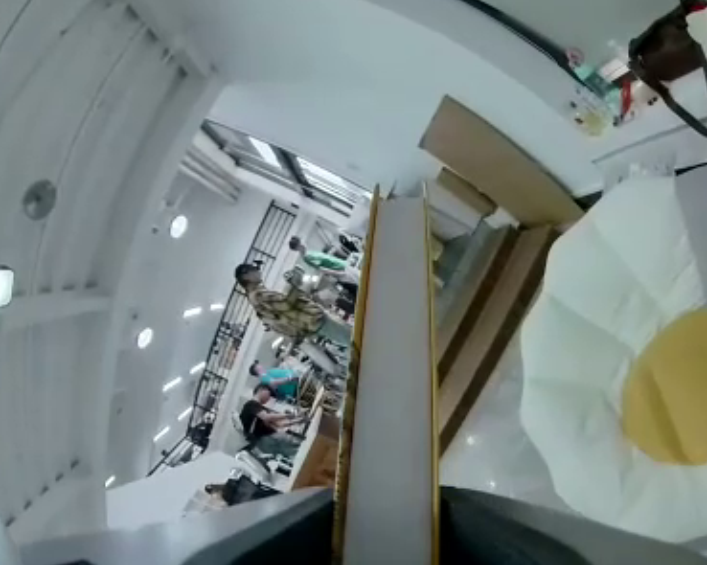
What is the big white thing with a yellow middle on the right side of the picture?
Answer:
A flower-shaped cushion
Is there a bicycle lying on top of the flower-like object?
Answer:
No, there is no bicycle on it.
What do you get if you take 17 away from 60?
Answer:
43
Give the depth of the point at column 384, row 502 relative to the camera. Reply in plain English.
Answer:
0.07m from the camera.
What's the z-distance of the point at column 552, row 156 from the camera? Reply in plain English.
Answer:
I'd say 1.29m.
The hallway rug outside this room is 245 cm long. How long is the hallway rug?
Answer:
The hallway rug is 245 cm long.
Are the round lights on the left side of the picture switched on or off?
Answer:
Switched on
Work out how far the point at column 345, row 169 is from the camera's viewpoint. Reply in plain English.
Answer:
Maybe 3.29m.
